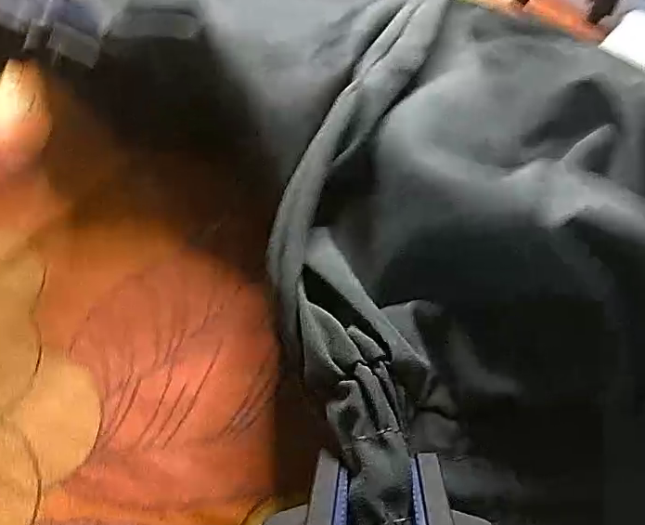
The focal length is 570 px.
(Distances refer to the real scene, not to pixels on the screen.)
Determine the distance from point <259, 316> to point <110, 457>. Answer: 6.3 centimetres
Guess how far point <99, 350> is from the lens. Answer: 16.1 centimetres
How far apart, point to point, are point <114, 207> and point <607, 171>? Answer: 20.2 centimetres
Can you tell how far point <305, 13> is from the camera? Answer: 28.8 centimetres
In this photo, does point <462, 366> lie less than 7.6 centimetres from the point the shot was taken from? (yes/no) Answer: no
